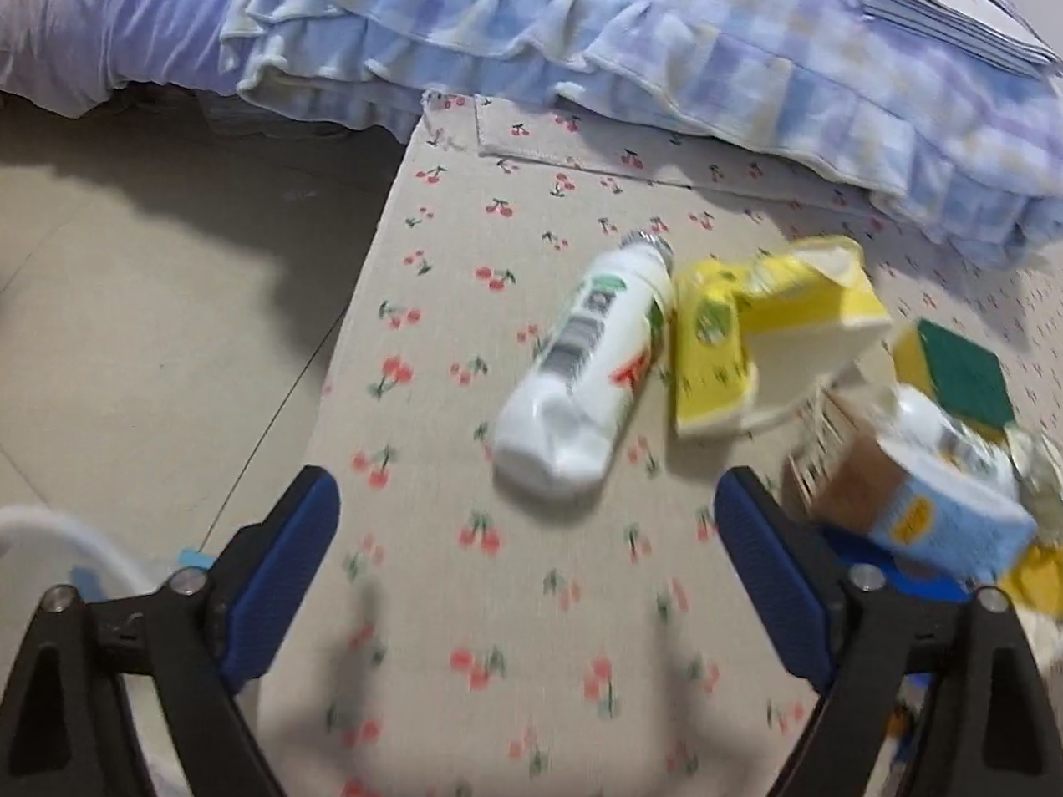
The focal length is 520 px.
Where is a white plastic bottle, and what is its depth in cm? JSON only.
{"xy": [587, 371], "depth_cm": 16.6}
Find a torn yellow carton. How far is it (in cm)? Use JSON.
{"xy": [764, 329], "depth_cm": 19.0}
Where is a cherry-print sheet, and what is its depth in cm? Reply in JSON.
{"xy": [455, 279], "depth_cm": 22.2}
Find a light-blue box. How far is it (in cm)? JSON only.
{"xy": [940, 513], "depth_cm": 13.2}
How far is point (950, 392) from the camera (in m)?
0.198
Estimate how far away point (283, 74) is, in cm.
32.9
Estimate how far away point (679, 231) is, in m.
0.266
